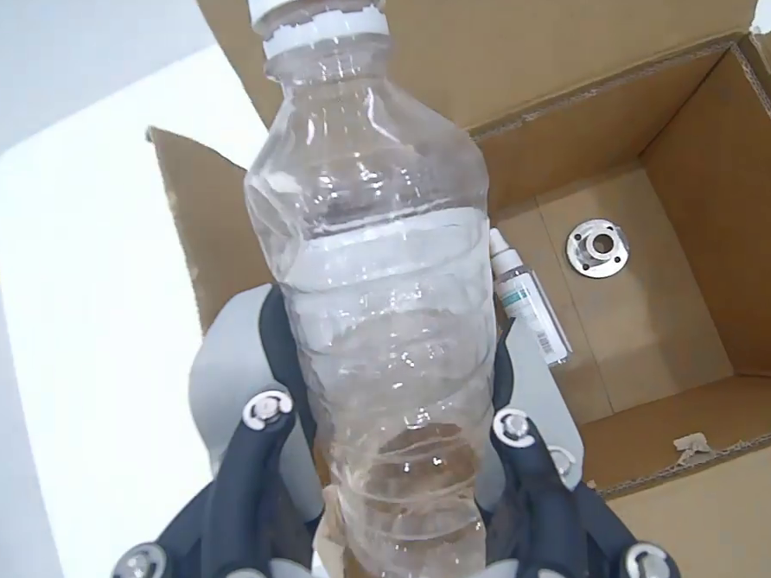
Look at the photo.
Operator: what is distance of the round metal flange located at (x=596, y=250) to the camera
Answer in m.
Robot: The camera is 0.391 meters from the round metal flange located at (x=596, y=250).
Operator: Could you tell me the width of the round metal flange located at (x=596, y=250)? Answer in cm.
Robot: Probably around 5.9 centimeters.
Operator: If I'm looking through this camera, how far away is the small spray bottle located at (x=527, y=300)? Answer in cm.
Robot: That's 38.2 centimeters.
